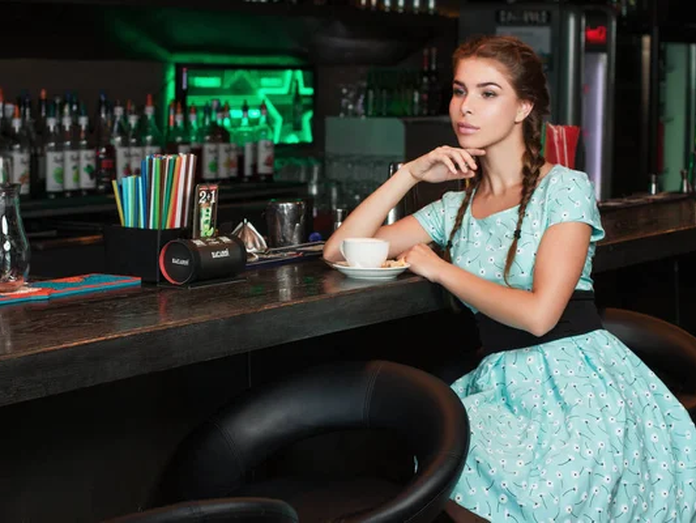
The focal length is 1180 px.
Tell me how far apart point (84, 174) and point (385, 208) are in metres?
2.13

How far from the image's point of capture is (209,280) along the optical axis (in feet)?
7.39

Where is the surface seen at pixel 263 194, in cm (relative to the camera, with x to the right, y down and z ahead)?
(-36, -29, 504)

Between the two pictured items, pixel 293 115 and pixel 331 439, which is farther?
pixel 293 115

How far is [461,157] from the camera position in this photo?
2431mm

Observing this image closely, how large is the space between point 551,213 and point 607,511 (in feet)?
1.91

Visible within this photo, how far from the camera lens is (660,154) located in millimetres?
7452

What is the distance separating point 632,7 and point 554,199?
521cm

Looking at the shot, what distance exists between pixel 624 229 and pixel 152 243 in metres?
1.40

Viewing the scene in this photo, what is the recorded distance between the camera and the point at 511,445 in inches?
84.1

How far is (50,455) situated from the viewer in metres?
2.05

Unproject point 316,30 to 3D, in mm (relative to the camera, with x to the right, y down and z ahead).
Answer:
(-147, -1083, 5550)

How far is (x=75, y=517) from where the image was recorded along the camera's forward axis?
213 centimetres

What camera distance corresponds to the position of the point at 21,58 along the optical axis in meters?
4.63

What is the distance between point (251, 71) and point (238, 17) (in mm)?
557

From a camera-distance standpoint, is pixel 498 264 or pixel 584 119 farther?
pixel 584 119

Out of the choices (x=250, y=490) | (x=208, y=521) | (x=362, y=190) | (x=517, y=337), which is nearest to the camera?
(x=208, y=521)

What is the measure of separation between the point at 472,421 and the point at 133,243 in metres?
0.73

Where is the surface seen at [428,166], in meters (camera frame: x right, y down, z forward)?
(0.17, -0.20, 2.53)

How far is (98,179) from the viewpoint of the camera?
4521 millimetres

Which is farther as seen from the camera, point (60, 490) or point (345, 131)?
point (345, 131)

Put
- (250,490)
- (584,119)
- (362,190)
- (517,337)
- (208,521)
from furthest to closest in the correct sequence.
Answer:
(584,119)
(362,190)
(517,337)
(250,490)
(208,521)

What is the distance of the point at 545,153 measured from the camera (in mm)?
3348
